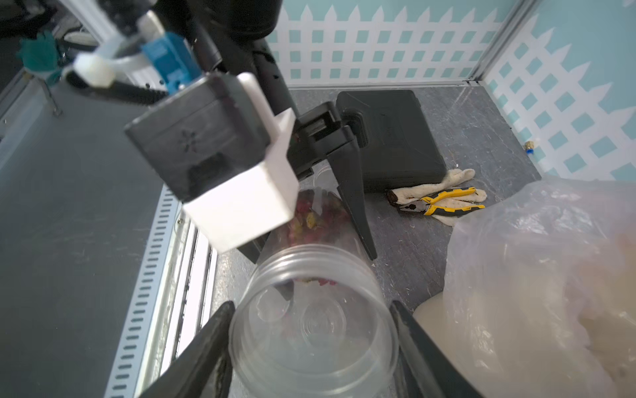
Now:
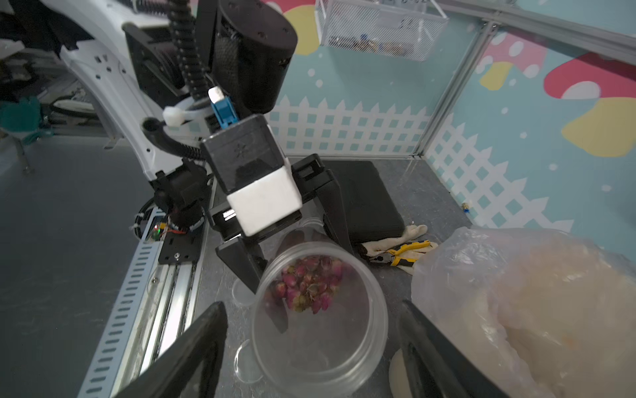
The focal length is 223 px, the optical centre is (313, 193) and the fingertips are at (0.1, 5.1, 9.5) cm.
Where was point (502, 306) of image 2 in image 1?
[588, 302]
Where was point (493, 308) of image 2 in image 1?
[574, 305]
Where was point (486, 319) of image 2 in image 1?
[559, 317]
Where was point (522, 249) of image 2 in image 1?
[630, 216]
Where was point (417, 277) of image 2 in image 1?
[457, 237]
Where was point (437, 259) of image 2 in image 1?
[491, 223]
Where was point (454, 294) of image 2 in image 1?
[511, 273]
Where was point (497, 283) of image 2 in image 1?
[584, 265]
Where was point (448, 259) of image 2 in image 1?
[508, 225]
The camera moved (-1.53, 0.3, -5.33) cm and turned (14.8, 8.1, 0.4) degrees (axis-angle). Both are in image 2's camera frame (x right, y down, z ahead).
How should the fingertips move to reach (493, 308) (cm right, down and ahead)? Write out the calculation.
Same point in image 1: (574, 305)
Lens distortion: small
Corrected for the turn = (574, 305) rotated by (-14.8, -8.1, -0.4) degrees = (545, 362)
Shift in y = 362 - 308 = 54 px
Pixels from centre = 362 - 193 = 169 px
Depth = (focal length * move down - pixels from centre * move ahead) / shift = (223 * 0.3 - 169 * (-5.33)) / 54 = (66.9 - (-900.77)) / 54 = 967.67 / 54 = 17.9 cm
Right of the camera: about 14.5 cm
Down from the camera: about 8.7 cm
From the fingertips = (right, down, depth) - fingertips = (14.5, 8.7, 17.9) - (0.1, 5.1, 9.5) = (14.4, 3.6, 8.4) cm
Would closing now pinch that exact spot? no
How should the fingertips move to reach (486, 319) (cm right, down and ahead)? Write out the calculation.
Same point in image 1: (559, 317)
Lens distortion: small
Corrected for the turn = (559, 317) rotated by (-14.8, -8.1, -0.4) degrees = (535, 378)
Shift in y = 378 - 319 = 59 px
Pixels from centre = 378 - 193 = 185 px
Depth = (focal length * move down - pixels from centre * move ahead) / shift = (223 * 0.3 - 185 * (-5.33)) / 59 = (66.9 - (-986.05)) / 59 = 1052.95 / 59 = 17.8 cm
Right of the camera: about 13.9 cm
Down from the camera: about 9.4 cm
From the fingertips = (right, down, depth) - fingertips = (13.9, 9.4, 17.8) - (0.1, 5.1, 9.5) = (13.8, 4.3, 8.3) cm
Would closing now pinch that exact spot? no
